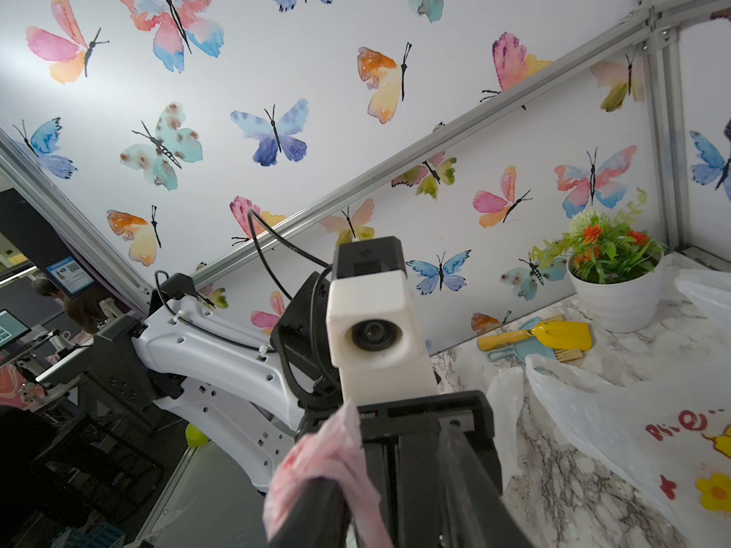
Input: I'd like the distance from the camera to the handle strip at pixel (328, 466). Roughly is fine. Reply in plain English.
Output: I'd say 8 centimeters.
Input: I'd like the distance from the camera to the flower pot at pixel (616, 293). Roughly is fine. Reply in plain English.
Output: I'd say 44 centimeters.
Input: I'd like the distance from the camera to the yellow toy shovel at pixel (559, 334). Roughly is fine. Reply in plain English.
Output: I'd say 53 centimeters.
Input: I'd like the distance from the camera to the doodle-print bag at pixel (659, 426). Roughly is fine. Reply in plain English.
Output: I'd say 32 centimeters.
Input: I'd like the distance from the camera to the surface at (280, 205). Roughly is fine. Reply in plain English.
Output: I'd say 63 centimeters.
